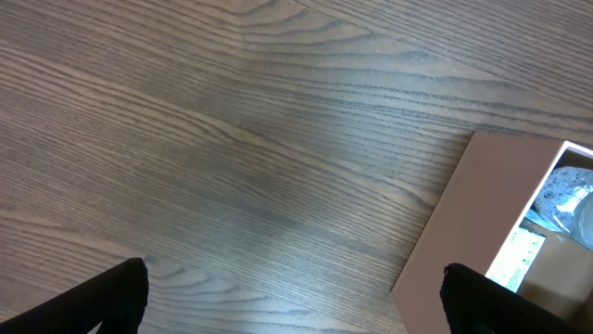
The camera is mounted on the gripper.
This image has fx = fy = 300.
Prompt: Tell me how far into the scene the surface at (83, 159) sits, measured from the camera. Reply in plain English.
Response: The surface at (83, 159) lies at roughly 12.0 in from the camera.

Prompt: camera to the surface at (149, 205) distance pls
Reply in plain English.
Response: Along the camera's viewing axis, the surface at (149, 205) is 12.2 in out.

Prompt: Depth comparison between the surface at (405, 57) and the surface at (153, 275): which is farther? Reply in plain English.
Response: Of the surface at (405, 57) and the surface at (153, 275), the one with the larger depth is the surface at (153, 275).

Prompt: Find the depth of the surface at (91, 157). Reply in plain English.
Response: The surface at (91, 157) sits 11.9 in from the camera.

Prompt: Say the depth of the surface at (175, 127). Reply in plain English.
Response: In this image, the depth of the surface at (175, 127) is roughly 11.6 in.

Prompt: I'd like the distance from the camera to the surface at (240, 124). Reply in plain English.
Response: The scene depth at the surface at (240, 124) is 11.4 in.

